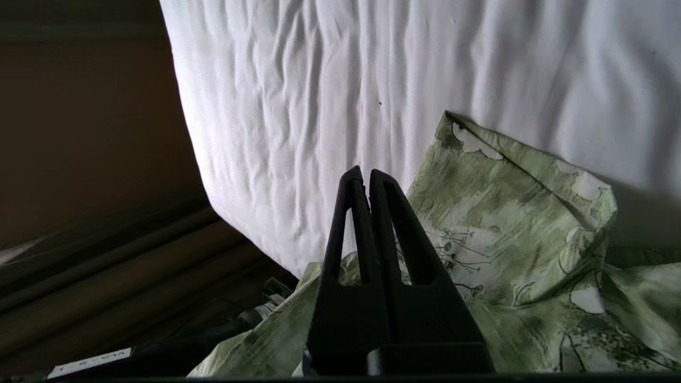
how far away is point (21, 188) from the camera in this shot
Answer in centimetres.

~113.1 centimeters.

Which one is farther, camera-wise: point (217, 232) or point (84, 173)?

Point (217, 232).

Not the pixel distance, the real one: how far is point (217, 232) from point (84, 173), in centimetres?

~53.3 centimeters.

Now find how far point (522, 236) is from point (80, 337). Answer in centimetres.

~140.9 centimeters.

